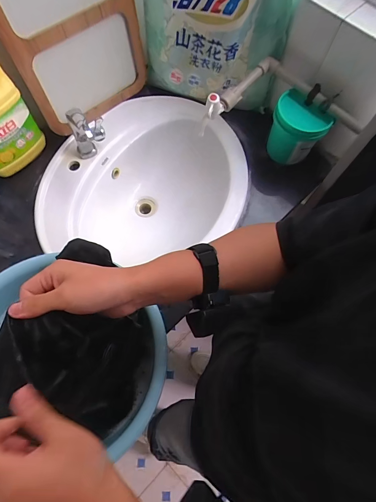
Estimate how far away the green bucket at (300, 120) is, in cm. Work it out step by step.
Opposite edges: (292, 88), (292, 164)
Actual size ≈ 17.8 cm
Size in pixels = 164 - 88 = 76 px
Focal length ≈ 300 px
Depth = focal length * actual size / size in pixels = 300 * 17.8 / 76 = 70.3 cm
